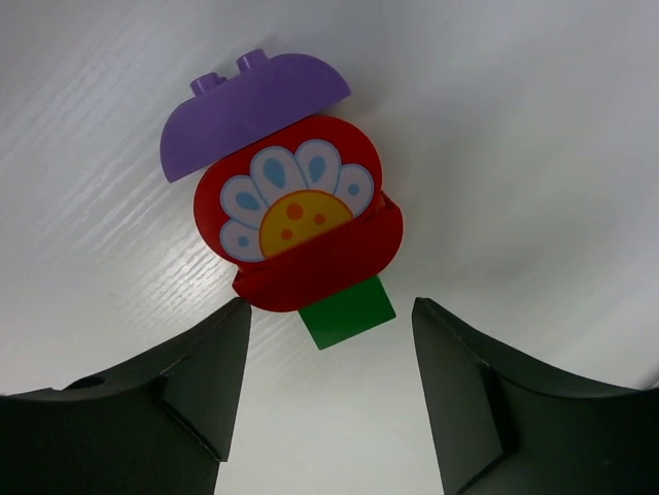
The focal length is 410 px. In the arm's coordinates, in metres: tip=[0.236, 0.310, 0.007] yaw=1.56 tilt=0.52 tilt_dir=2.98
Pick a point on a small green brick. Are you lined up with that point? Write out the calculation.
Small green brick: at (360, 308)
Where the gripper would land: (329, 311)
Gap right in the picture ≈ 0.011 m
Gap up in the picture ≈ 0.001 m
Picture right, in the arm's axes = (cos(yaw), sin(yaw)) = (cos(1.56), sin(1.56)) = (0.011, 1.000)
Picture up, in the arm's axes = (-sin(yaw), cos(yaw)) = (-1.000, 0.011)
Move = gap right * picture right + gap up * picture up = 0.011 * (0.011, 1.000) + 0.001 * (-1.000, 0.011) = (-0.001, 0.011) m
New position = tip + move = (0.236, 0.310) + (-0.001, 0.011) = (0.235, 0.321) m
Distance to move = sqrt((-0.001)^2 + 0.011^2) = 0.011 m
Lined up (within 0.02 m)? 0.011 < 0.02, so yes
